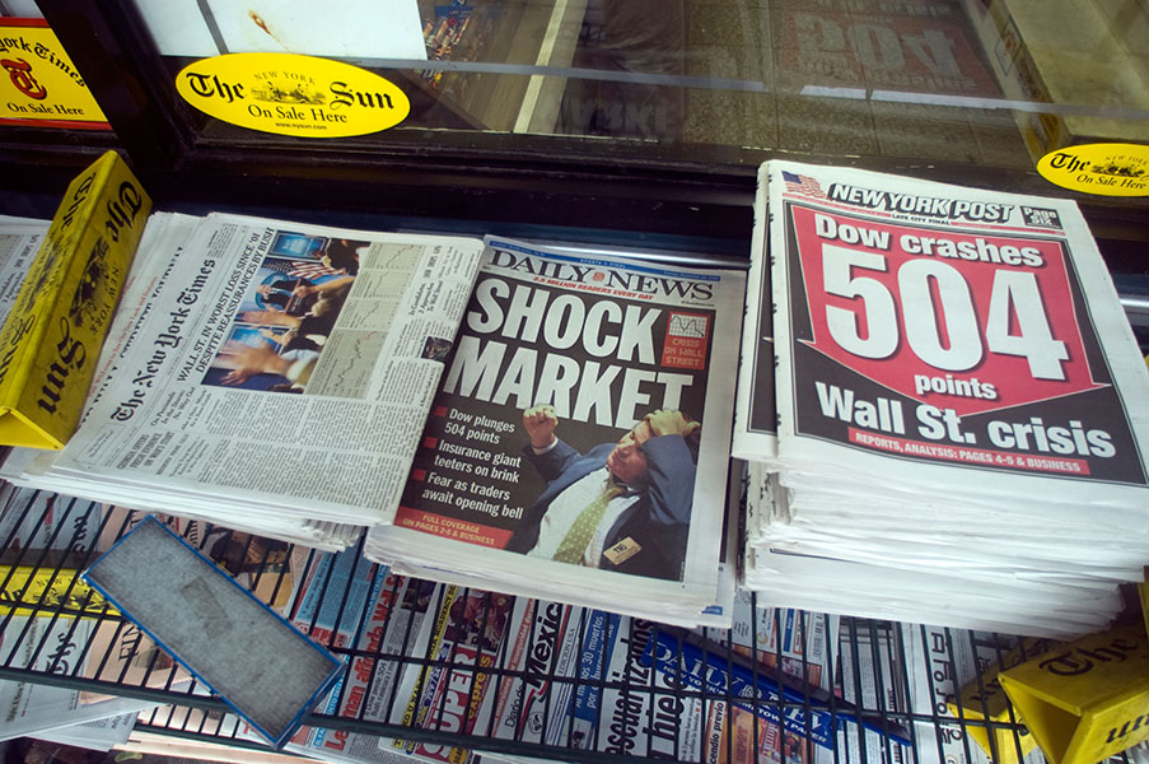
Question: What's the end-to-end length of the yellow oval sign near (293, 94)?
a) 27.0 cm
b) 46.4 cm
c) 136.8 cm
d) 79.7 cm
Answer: a

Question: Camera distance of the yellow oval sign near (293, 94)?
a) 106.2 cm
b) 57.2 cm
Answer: a

